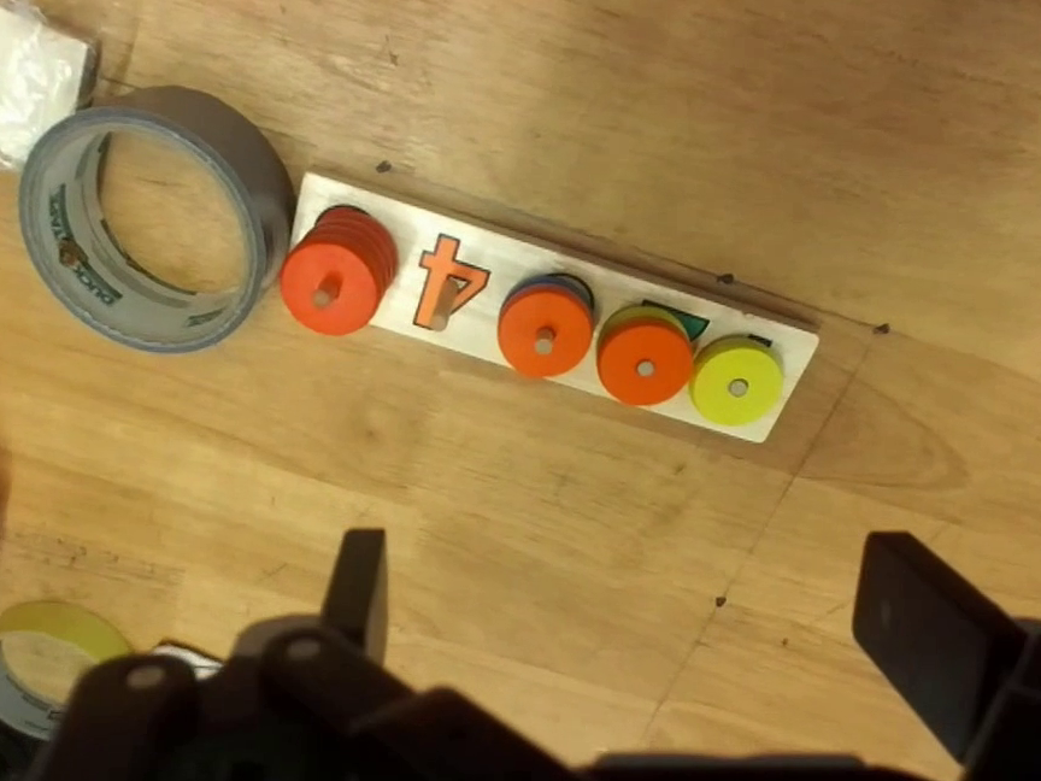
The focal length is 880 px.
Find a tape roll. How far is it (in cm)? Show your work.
Position in the image: (158, 317)
Edge pixels: (79, 317), (229, 106)
Apparent size = sqrt((229 - 79)**2 + (317 - 106)**2) = 259 px
True size ~ 9.7 cm
Distance = focal length * true size / apparent size = 880 * 9.7 / 259 = 33.0 cm
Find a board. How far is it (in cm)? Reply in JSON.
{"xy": [500, 257], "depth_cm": 34.7}
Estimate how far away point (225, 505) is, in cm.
43.4
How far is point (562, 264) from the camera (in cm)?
34.7
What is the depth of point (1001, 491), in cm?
39.3
